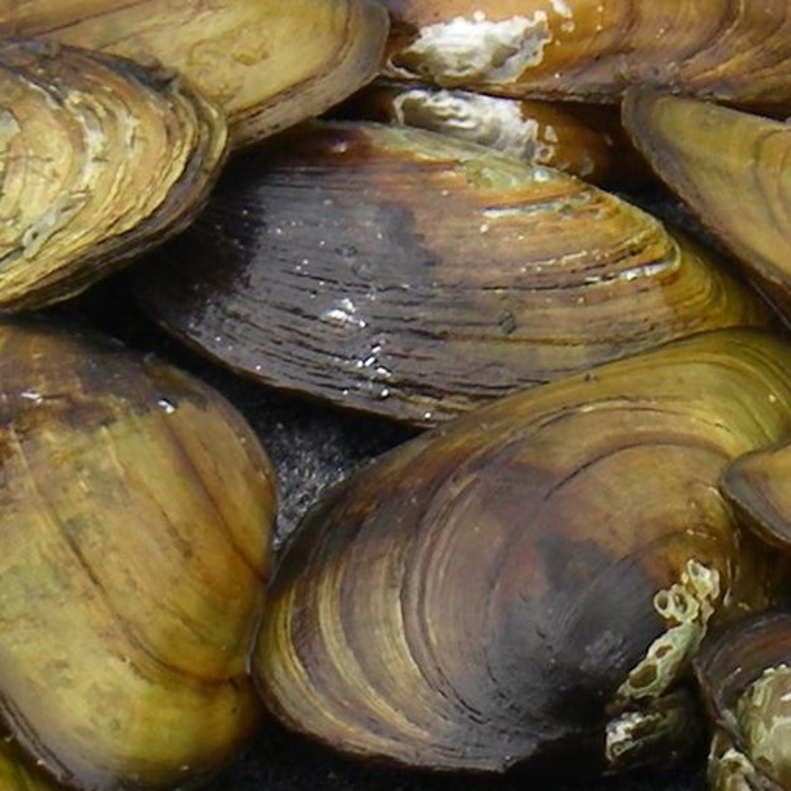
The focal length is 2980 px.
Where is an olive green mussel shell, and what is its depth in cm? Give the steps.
Position in the image: (425, 273)
Opposite edges: (140, 263), (762, 305)
Apparent span = √((762 − 140)² + (305 − 263)²) = 623 px
True span ≈ 9.4 cm
Depth = focal length × true span / apparent span = 2980 × 9.4 / 623 = 45.0 cm
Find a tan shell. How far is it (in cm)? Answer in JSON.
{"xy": [91, 547], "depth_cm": 40.5}
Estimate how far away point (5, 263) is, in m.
0.43
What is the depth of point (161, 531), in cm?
41.0
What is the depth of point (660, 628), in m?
0.41
